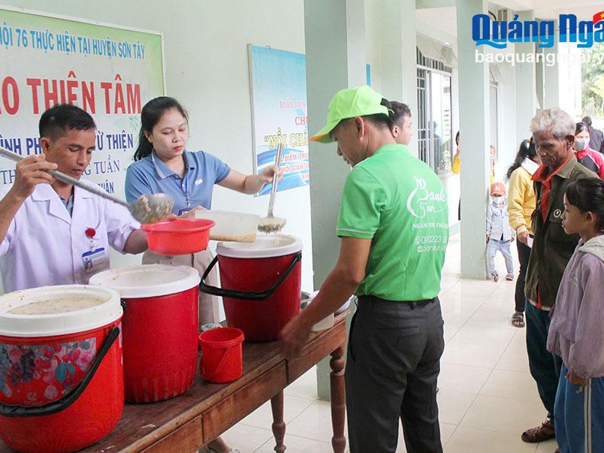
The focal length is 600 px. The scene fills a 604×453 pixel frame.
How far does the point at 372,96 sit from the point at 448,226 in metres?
0.50

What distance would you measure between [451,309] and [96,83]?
11.7 feet

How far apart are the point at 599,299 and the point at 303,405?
1759 millimetres

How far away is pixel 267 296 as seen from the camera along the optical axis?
69.4 inches

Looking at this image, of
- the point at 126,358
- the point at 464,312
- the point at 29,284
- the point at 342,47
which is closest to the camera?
the point at 126,358

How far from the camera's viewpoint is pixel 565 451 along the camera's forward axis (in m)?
2.51

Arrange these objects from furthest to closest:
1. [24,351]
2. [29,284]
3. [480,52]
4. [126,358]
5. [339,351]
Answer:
1. [480,52]
2. [339,351]
3. [29,284]
4. [126,358]
5. [24,351]

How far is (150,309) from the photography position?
1393 mm

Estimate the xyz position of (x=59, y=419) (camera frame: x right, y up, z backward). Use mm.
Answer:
(-481, -384, -1193)

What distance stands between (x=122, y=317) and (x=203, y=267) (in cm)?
109

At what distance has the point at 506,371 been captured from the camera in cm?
384

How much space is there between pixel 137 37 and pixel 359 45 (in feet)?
3.92

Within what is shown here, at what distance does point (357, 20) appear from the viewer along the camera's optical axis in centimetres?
328

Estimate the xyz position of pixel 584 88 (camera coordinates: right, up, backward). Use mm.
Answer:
(10427, 5096, -22324)

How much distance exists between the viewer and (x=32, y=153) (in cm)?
270

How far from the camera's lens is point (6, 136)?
2.56 metres

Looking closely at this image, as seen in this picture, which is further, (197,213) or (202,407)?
(197,213)

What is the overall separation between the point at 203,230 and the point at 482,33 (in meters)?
5.43

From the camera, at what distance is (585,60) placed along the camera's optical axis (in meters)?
18.6

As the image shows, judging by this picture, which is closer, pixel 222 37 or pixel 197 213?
pixel 197 213

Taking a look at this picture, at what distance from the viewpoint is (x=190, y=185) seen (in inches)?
96.6

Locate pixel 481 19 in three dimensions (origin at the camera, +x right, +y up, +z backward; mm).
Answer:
(1841, 2122, -6187)

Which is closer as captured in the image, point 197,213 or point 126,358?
point 126,358
